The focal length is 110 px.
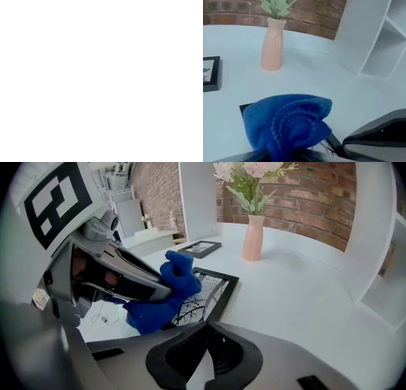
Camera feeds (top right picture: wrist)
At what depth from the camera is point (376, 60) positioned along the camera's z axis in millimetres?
604

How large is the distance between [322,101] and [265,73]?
0.662ft

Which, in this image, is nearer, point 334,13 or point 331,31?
point 334,13

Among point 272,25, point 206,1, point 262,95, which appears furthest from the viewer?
point 206,1

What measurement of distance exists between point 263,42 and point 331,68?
10.62 inches

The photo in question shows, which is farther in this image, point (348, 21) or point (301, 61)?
point (348, 21)

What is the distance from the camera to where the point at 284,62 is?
36.2cm

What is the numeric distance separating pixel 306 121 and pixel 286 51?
0.397 metres

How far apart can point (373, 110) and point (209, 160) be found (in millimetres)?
354

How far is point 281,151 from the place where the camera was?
90 millimetres

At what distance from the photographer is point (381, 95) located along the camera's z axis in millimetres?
383

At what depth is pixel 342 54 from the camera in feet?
1.793

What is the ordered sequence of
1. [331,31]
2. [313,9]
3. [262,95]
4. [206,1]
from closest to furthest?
[262,95], [206,1], [313,9], [331,31]

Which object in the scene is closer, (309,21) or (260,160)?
(260,160)

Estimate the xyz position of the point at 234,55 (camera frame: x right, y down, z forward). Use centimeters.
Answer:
(-22.0, -8.9, 31.7)

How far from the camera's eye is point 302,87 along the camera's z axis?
0.876ft

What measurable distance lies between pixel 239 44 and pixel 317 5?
0.429 metres

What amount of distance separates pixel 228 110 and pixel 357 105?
279mm

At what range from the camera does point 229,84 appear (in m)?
0.197

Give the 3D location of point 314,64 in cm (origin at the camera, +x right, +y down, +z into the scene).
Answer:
(3.7, -6.0, 42.1)

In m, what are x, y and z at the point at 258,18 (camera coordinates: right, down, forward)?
(-0.199, -0.300, 0.470)

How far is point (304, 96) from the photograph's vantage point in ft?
0.368

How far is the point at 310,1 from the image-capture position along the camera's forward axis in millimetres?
521
